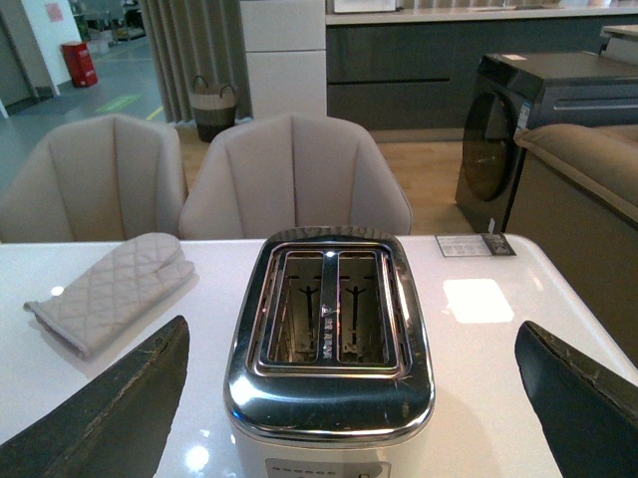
The z-distance from the camera to the surface at [333, 443] is 256 millimetres.
The surface at [86, 393] appears at a camera distance of 71 millimetres.
The segment joining the surface at [127, 427] and the surface at [333, 443] has a length of 211 millimetres.
By my estimate, the surface at [127, 427] is 73 millimetres from the camera.
